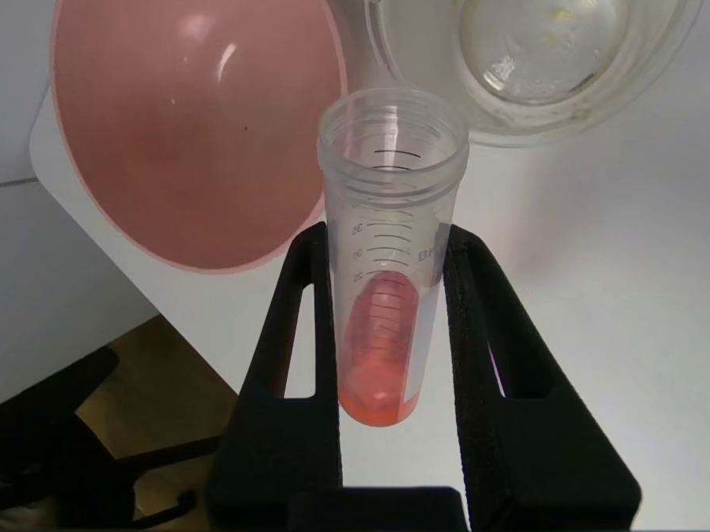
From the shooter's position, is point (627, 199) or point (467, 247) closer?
point (467, 247)

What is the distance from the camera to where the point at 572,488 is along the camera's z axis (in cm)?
6.6

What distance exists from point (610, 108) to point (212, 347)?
281 mm

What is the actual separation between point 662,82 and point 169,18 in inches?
8.94

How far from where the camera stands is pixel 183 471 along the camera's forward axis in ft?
5.53

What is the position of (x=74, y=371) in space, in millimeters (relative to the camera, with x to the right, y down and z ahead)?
(-534, 200, 949)

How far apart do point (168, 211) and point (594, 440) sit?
232 mm

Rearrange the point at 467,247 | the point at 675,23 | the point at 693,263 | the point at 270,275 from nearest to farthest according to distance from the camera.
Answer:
the point at 467,247 < the point at 675,23 < the point at 693,263 < the point at 270,275

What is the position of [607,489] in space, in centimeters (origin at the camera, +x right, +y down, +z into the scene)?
(3.2, 2.9, 6.5)

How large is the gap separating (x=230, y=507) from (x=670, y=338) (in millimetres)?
237

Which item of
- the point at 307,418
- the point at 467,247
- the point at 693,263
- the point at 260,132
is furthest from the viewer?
the point at 260,132

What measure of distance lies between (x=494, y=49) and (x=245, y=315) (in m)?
0.22

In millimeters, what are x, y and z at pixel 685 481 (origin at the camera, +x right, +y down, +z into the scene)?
(164, 107, 255)

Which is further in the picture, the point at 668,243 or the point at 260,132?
the point at 260,132

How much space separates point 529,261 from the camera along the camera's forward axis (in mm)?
252

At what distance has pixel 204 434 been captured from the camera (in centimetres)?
158.5

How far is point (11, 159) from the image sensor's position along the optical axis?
0.35 m

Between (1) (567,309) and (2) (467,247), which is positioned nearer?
(2) (467,247)

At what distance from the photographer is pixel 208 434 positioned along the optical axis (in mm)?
1575

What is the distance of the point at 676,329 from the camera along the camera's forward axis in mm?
235

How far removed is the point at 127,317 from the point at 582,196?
2.401 feet

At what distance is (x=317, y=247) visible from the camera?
0.396ft

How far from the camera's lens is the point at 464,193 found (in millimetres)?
254
